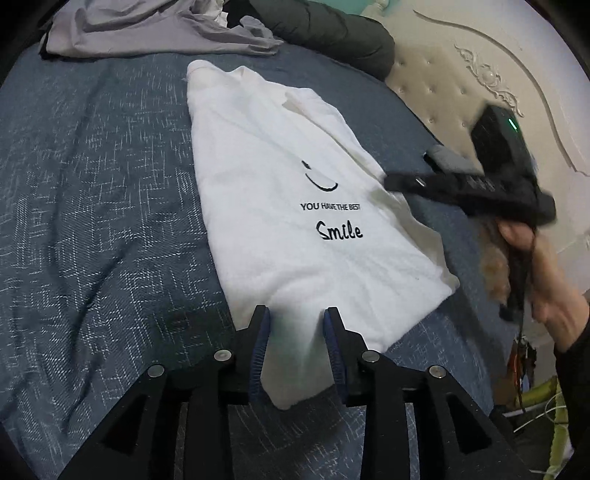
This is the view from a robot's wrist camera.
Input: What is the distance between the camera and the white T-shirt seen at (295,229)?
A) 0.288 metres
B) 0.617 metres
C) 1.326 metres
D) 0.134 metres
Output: D
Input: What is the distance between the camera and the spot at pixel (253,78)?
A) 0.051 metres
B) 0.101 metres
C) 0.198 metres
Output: C
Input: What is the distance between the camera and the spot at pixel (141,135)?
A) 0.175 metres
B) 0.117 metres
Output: B
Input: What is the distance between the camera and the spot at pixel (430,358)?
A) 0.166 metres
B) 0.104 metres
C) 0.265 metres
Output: A
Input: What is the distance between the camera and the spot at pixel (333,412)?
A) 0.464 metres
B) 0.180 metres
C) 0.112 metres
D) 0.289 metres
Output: C
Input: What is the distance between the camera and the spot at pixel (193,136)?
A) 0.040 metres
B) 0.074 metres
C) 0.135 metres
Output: C
